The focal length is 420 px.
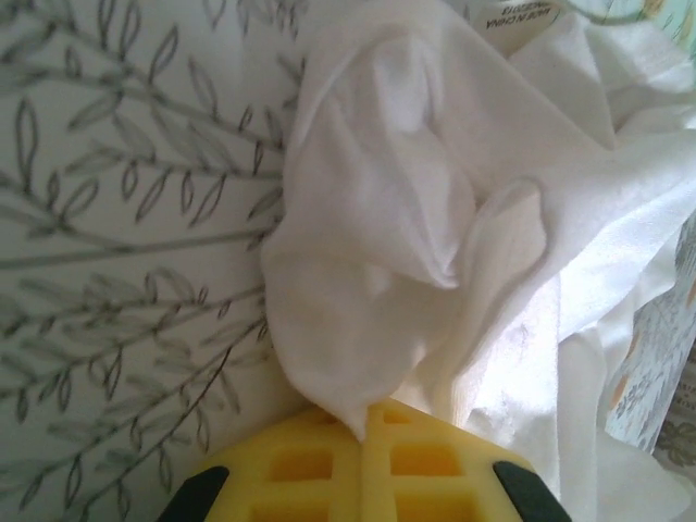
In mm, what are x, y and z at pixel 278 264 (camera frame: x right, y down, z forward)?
(-12, 0, 69)

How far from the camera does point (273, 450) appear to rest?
0.230ft

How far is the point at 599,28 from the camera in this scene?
0.394 feet

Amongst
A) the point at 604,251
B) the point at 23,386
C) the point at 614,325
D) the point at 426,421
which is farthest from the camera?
the point at 614,325

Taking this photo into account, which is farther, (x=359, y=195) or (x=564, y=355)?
(x=564, y=355)

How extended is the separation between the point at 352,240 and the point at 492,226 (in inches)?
1.18

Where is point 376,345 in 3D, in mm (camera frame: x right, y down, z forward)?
(4, 15, 75)

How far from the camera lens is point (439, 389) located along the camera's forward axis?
0.091 m

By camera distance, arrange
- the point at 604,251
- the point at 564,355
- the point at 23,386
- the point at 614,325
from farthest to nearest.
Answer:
the point at 614,325 → the point at 564,355 → the point at 604,251 → the point at 23,386

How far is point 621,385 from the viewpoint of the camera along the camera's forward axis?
291 millimetres

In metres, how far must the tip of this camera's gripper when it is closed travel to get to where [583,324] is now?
0.088

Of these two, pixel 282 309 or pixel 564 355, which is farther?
pixel 564 355

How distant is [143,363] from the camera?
0.197ft

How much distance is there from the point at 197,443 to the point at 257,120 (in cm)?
5.3

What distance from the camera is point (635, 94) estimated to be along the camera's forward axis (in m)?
0.130

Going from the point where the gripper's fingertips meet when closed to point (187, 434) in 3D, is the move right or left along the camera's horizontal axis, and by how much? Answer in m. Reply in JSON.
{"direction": "left", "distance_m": 0.028}

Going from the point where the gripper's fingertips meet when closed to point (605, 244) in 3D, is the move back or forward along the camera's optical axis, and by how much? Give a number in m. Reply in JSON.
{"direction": "forward", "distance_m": 0.023}

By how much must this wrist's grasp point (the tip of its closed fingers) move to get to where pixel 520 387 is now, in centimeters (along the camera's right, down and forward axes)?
(4.3, -0.1, 1.8)

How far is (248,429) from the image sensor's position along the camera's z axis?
0.252 feet

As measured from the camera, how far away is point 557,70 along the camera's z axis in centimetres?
10.0

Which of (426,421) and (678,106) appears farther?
(678,106)

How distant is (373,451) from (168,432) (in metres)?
0.033

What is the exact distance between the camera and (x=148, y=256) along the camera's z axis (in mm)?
56

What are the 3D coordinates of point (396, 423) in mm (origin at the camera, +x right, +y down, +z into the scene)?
(8, 30, 78)

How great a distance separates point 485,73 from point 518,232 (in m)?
0.031

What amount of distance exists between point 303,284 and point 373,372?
0.020m

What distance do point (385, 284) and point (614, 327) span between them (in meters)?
0.144
